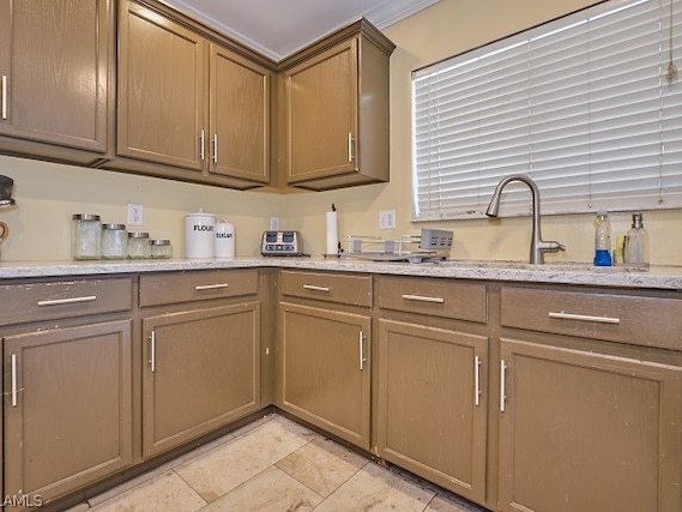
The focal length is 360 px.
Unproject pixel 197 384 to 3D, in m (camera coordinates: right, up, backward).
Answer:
(-0.65, -0.58, -1.66)

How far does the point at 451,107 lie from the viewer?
6.30 ft

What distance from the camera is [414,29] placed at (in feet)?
6.68

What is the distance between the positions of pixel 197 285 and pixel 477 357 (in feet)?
3.96

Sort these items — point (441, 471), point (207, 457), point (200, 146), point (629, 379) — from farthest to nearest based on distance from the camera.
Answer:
point (200, 146) → point (207, 457) → point (441, 471) → point (629, 379)

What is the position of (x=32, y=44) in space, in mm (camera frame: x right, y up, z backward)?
(-1210, 829, -1433)

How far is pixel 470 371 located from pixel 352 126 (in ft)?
4.47

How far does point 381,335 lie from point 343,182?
3.61ft

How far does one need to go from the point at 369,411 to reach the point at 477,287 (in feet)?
2.40

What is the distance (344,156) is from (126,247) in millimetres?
1254

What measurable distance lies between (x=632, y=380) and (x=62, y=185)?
2.37 meters

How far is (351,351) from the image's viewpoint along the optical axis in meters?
1.61

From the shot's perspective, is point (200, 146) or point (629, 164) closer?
point (629, 164)

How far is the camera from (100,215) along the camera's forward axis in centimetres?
188

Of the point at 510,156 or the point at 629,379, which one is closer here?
the point at 629,379

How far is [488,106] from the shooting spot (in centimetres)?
180

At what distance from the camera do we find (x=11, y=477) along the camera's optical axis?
1174 millimetres

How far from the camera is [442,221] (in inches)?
76.4

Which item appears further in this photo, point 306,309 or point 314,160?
point 314,160

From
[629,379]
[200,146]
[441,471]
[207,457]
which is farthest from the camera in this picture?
[200,146]

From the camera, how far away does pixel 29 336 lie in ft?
3.94

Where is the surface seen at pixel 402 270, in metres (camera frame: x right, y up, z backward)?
(0.24, -0.06, -1.41)

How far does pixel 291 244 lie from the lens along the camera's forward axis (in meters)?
2.30
